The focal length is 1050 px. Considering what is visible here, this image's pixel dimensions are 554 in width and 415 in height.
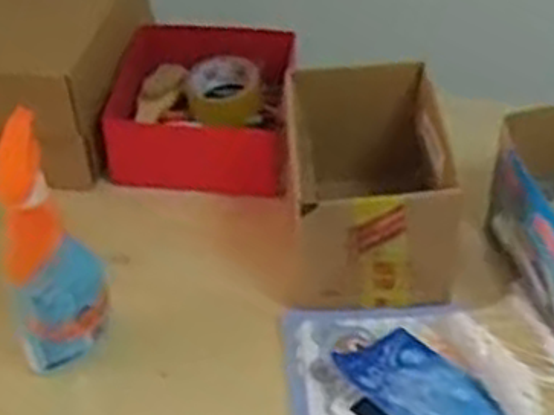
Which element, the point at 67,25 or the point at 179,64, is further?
the point at 67,25

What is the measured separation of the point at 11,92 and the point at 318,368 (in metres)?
0.50

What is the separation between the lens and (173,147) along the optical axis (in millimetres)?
1237

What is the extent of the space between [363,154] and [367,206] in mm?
205

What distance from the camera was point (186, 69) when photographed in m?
1.31

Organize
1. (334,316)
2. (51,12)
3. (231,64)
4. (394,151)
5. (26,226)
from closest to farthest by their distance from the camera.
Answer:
(26,226)
(334,316)
(394,151)
(231,64)
(51,12)

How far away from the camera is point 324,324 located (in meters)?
1.04

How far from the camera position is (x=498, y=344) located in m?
0.98

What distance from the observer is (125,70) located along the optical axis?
4.091 ft

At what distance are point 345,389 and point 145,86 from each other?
49.8 centimetres

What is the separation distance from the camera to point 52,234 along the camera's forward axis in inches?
38.06

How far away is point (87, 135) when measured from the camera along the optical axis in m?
1.22

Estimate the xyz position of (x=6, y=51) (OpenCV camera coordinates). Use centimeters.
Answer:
(-40.3, -23.4, 154.2)

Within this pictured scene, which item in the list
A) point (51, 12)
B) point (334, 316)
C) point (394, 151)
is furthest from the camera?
point (51, 12)

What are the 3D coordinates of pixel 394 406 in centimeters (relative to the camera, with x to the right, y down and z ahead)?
(10.5, 17.9, 95.7)

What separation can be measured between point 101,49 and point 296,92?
12.22 inches

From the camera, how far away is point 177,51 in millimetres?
1301

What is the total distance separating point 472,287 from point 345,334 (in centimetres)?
15.5

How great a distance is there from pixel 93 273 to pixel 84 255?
0.03 m

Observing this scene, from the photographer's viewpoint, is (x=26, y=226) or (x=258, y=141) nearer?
(x=26, y=226)

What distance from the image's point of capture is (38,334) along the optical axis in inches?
38.60

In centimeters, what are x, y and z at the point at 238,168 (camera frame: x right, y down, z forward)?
(-4.6, -4.7, 125.5)

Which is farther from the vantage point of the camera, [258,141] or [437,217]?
[258,141]
